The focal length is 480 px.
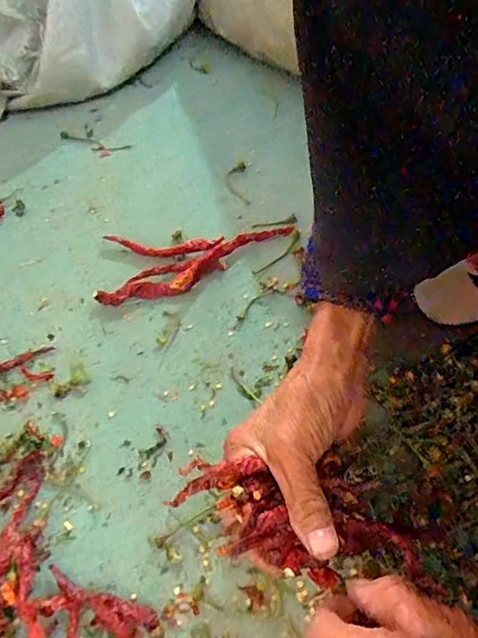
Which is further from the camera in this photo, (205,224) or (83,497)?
(205,224)

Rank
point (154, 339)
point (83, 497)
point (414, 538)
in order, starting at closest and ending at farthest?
point (414, 538) < point (83, 497) < point (154, 339)

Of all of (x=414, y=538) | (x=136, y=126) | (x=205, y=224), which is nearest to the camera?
(x=414, y=538)

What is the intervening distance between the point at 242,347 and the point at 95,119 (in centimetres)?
39.5

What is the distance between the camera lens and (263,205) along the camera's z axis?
52.1cm

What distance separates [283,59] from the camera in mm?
659

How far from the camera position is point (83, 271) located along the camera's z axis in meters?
0.491

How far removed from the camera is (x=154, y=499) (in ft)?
1.197

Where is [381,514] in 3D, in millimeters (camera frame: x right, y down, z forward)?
(100, 137, 342)

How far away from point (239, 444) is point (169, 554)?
12.0cm

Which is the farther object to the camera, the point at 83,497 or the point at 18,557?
the point at 83,497

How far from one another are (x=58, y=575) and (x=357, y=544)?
205 mm

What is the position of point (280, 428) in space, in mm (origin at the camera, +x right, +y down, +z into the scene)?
(23, 60, 270)

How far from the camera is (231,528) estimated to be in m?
0.350

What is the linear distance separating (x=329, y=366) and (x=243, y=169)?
1.117 ft

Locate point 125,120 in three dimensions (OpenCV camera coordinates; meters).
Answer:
(-0.147, -0.257, 0.622)

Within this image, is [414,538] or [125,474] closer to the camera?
[414,538]

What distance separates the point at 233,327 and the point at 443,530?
0.226 meters

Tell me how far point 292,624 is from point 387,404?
0.164 m

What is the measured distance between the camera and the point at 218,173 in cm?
55.0

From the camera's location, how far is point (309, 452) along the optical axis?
0.259 meters

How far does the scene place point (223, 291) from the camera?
45.9 centimetres

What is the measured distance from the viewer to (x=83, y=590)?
0.333m
